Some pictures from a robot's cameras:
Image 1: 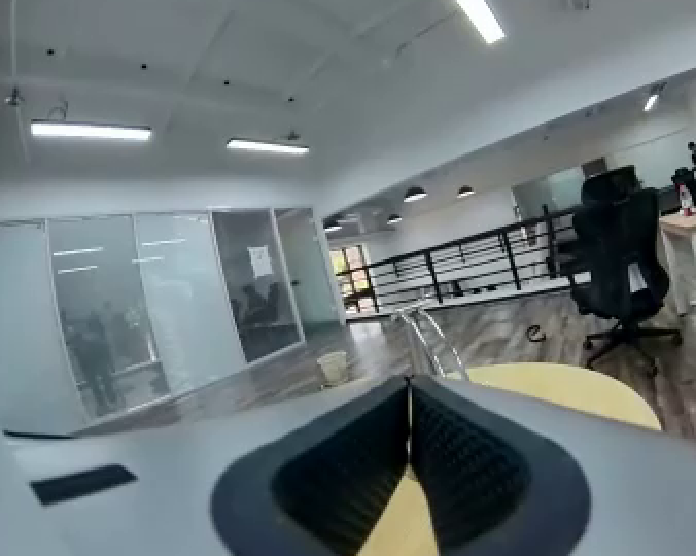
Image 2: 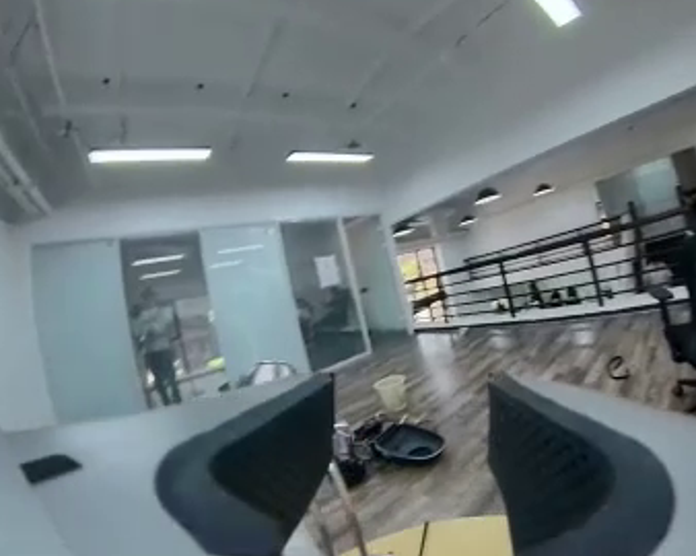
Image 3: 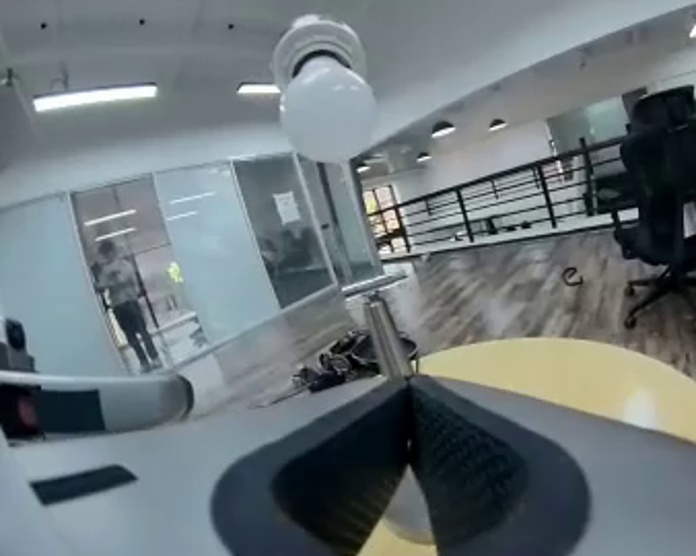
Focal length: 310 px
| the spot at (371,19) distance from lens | 3.46 metres |
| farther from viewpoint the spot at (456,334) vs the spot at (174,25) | The spot at (174,25) |
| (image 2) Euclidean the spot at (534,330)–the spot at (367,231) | 3.40 metres |
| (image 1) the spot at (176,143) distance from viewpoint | 4.31 metres |
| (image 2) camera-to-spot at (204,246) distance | 4.29 metres |
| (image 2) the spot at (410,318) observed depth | 5.62 metres |
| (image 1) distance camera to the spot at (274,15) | 2.59 metres |
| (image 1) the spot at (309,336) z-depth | 5.66 metres |
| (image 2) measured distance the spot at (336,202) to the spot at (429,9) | 3.42 metres |
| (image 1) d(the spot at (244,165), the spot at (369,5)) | 3.32 metres |
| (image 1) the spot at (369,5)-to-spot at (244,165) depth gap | 2.47 metres |
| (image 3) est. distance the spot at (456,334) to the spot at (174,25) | 4.37 metres |
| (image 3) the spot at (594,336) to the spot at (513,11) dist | 3.69 metres |
